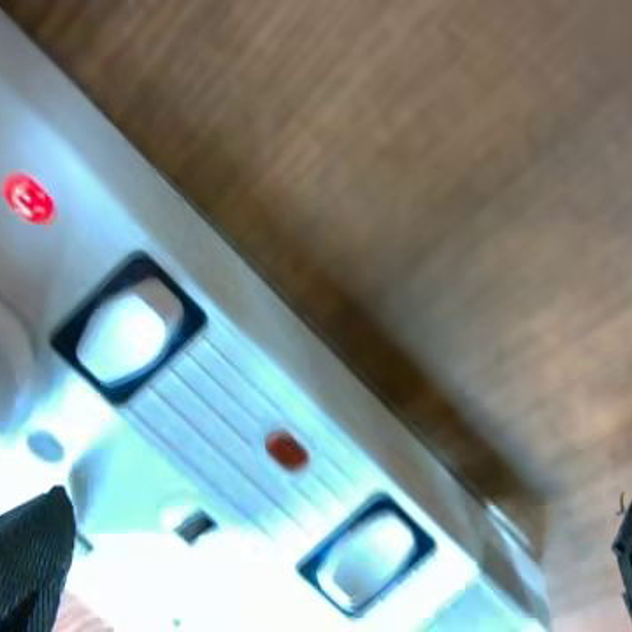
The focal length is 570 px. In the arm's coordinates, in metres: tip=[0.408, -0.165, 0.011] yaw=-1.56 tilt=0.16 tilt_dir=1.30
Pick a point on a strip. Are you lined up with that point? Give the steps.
Strip: pixel (160, 387)
Where the gripper would land: (346, 523)
Offset right in the image ≈ -0.029 m
Offset up in the image ≈ 0.023 m
Image right, in the arm's axes = (cos(yaw), sin(yaw)) = (cos(-1.56), sin(-1.56)) = (0.011, -1.000)
Image up, in the arm's axes = (-sin(yaw), cos(yaw)) = (1.000, 0.011)
Move = offset right × image right + offset up × image up = -0.029 × (0.011, -1.000) + 0.023 × (1.000, 0.011) = (0.023, 0.029) m
Goal = tip + move = (0.408, -0.165) + (0.023, 0.029) = (0.431, -0.136) m
Length of the move = √(0.023² + 0.029²) = 0.037 m
Lined up (within 0.02 m)? 0.037 ≥ 0.02, so no
